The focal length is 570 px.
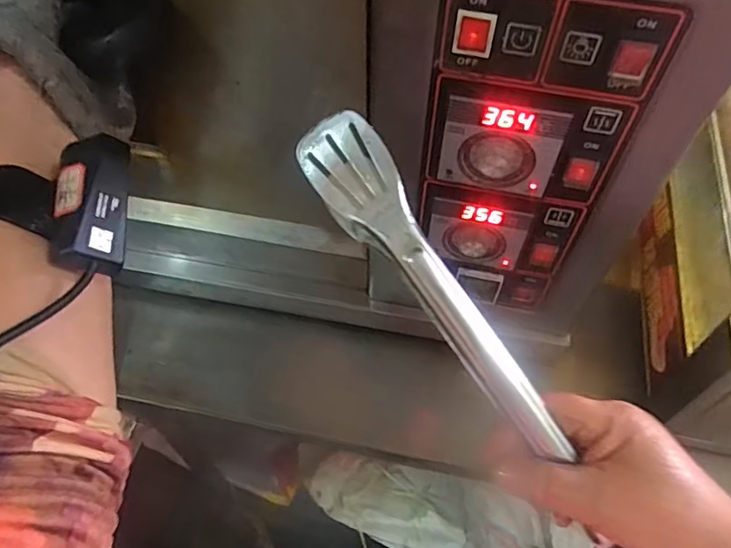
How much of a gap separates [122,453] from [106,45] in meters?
0.277

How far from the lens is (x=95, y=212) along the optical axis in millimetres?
289

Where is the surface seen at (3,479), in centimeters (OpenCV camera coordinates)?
(-14.7, 8.3, 23.0)

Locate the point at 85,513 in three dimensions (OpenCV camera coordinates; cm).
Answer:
(-12.4, 10.6, 25.0)

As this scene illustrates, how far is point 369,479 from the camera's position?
1108 mm

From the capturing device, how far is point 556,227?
51.8 centimetres

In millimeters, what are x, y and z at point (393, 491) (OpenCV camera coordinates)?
(55, 429, 1117)

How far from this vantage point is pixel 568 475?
0.283 m

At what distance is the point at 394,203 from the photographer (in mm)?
311

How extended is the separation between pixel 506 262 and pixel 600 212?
10.6cm

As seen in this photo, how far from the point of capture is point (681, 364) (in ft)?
2.014

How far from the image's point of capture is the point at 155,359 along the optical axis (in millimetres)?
753

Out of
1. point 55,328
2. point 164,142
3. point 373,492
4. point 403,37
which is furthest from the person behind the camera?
point 373,492

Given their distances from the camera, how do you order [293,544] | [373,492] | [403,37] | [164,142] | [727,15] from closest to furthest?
[727,15] → [403,37] → [164,142] → [373,492] → [293,544]

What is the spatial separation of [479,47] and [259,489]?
105.5 centimetres

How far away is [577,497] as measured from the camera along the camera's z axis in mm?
280

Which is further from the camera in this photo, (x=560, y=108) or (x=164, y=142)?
(x=164, y=142)

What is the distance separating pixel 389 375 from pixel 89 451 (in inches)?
23.32

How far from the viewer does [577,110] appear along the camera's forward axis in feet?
1.335

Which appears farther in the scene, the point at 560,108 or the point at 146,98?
the point at 146,98

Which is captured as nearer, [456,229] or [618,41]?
[618,41]

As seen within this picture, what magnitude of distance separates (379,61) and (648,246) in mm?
518

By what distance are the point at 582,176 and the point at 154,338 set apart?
577mm
